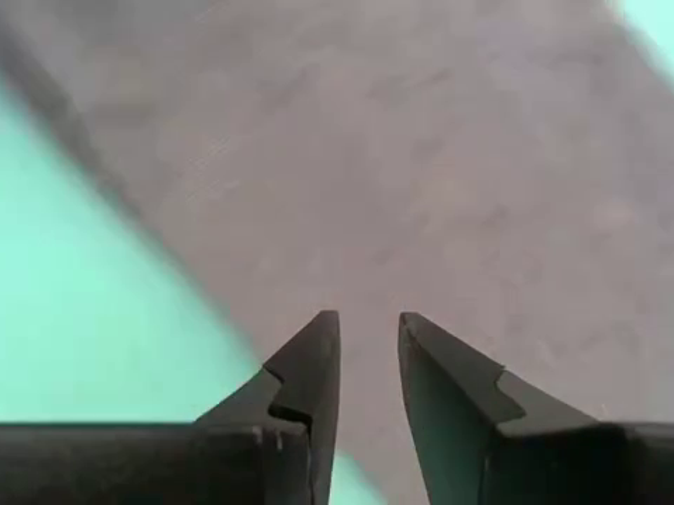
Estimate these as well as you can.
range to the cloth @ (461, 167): 23.4 centimeters
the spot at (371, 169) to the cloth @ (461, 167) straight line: 5.1 centimeters
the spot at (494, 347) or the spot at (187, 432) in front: The spot at (187, 432)
